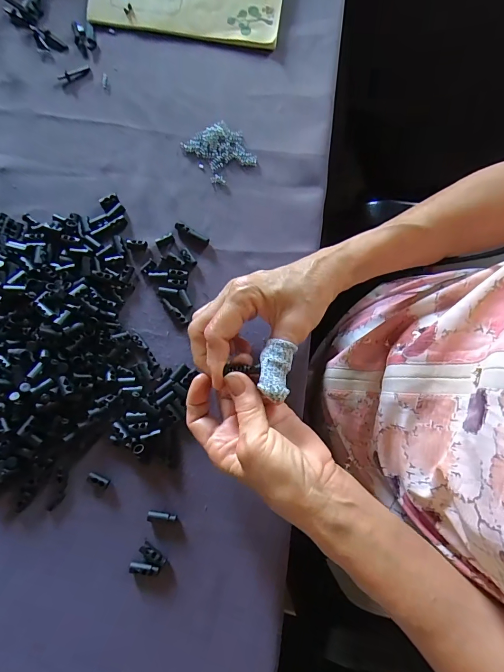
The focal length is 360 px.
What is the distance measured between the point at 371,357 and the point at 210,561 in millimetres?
225

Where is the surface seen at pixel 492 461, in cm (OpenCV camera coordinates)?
(12.6, 6.5, 18.6)

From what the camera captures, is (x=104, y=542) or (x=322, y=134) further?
(x=322, y=134)

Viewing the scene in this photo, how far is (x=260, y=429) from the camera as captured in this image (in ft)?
0.785

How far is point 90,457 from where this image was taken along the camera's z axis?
0.316 meters

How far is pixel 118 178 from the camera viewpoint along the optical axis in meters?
0.368

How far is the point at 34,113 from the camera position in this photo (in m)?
0.380

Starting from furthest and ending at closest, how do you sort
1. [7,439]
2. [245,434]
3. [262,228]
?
[262,228] → [7,439] → [245,434]

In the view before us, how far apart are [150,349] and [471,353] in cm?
25.8

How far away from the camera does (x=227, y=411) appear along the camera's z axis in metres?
0.280

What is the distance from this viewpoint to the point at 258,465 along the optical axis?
22.9 cm

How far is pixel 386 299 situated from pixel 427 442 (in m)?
0.179

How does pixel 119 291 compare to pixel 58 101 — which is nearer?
pixel 119 291

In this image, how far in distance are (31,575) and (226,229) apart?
35.6 cm

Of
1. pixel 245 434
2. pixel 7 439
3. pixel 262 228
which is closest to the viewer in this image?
pixel 245 434

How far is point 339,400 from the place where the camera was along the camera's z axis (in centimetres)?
33.1

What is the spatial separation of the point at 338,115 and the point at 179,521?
64.2 cm

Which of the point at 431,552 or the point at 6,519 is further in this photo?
the point at 6,519

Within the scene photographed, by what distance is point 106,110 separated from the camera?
37.8cm

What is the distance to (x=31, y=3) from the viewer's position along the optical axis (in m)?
0.395

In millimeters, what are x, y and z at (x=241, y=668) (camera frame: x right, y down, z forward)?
(-9, 269, 289)

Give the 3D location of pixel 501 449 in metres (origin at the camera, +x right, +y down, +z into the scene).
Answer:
(0.127, 0.057, 0.181)

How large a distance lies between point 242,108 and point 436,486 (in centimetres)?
39.3
